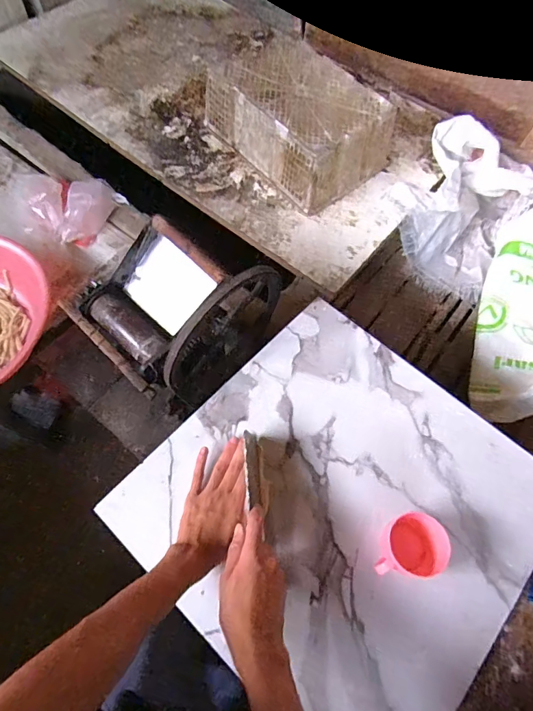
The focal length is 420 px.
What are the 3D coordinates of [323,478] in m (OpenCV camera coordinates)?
(0.084, 0.180, 0.620)

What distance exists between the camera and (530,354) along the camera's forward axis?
3.261 ft

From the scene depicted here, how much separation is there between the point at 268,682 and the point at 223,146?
124.1cm

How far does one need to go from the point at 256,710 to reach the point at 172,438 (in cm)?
34.9

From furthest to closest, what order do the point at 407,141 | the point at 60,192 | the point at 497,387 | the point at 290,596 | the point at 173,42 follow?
the point at 173,42
the point at 407,141
the point at 60,192
the point at 497,387
the point at 290,596

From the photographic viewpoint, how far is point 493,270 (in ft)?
3.593

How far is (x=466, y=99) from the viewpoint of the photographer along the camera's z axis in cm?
131.2

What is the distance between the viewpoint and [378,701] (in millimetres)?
505

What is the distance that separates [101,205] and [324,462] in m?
0.909

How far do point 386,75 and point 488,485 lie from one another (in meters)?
1.389

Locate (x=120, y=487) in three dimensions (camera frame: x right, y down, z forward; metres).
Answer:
(-0.209, 0.189, 0.610)

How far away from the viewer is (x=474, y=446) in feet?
2.159

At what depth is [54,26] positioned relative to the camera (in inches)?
58.00

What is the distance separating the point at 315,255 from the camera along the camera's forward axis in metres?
1.087

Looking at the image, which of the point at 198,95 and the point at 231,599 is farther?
the point at 198,95

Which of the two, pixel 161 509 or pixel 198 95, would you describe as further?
pixel 198 95

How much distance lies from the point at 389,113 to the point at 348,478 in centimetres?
95.8

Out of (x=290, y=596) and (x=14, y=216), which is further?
(x=14, y=216)

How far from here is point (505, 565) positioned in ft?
1.882

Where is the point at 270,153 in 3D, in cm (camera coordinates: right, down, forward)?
(1.2, -54.0, 113.6)

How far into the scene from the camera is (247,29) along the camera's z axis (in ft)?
4.971

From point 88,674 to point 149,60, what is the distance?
5.456 ft

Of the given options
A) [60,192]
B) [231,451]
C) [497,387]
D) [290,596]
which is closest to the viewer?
[290,596]
